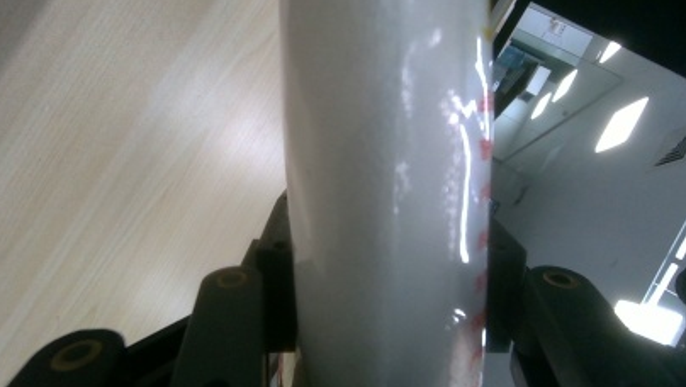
### What distance separates the spot at pixel (522, 304) from the bag at (387, 194)?
(A) 0.041 meters (B) 0.021 meters (C) 0.005 meters (D) 0.011 meters
A

### I want to know how far the spot at pixel (337, 277) is from the camera.
(A) 0.064 meters (B) 0.022 meters (C) 0.037 meters (D) 0.110 meters
A

### Who's farther from the camera here, the spot at pixel (24, 280) or the bag at (387, 194)?
(A) the bag at (387, 194) (B) the spot at pixel (24, 280)
B

### Need to know how much deeper the spot at pixel (676, 24) is than the spot at pixel (522, 304).
(A) 0.603 meters (B) 0.078 meters (C) 0.154 meters (D) 0.304 meters
A

### The spot at pixel (53, 275) is how far from the spot at pixel (24, 280)?
(A) 0.016 meters (B) 0.054 meters (C) 0.029 meters (D) 0.100 meters
A

### Estimate the camera's range to the spot at pixel (233, 296).
(A) 0.069 meters (B) 0.047 meters
A

### Of the two, the spot at pixel (53, 275) and the spot at pixel (211, 304), which is closest to the camera?
(A) the spot at pixel (211, 304) (B) the spot at pixel (53, 275)
A

### Measure how far the spot at pixel (211, 304) and the spot at pixel (233, 296) are from each other.
0.004 meters

